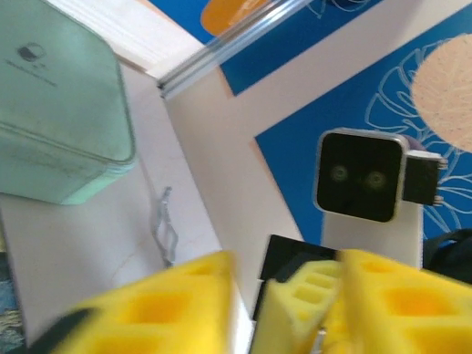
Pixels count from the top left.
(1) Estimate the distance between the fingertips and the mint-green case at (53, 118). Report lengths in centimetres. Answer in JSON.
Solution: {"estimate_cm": 35.0}
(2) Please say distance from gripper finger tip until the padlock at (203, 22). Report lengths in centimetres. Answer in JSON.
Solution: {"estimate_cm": null}
